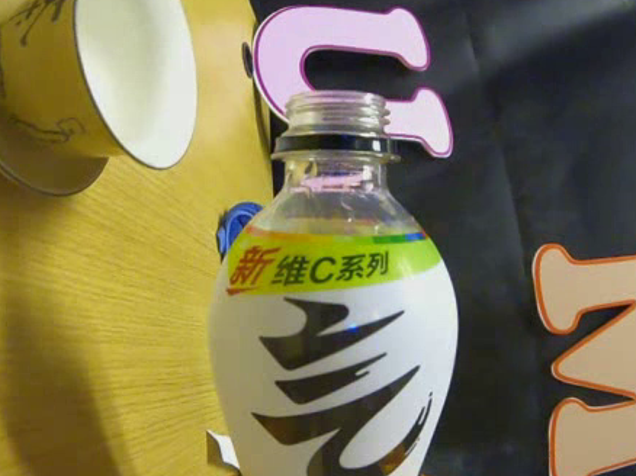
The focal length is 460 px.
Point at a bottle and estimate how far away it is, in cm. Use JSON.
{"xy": [336, 292], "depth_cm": 8.9}
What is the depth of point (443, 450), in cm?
53.9
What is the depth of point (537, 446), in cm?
51.3
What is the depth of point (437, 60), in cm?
58.2
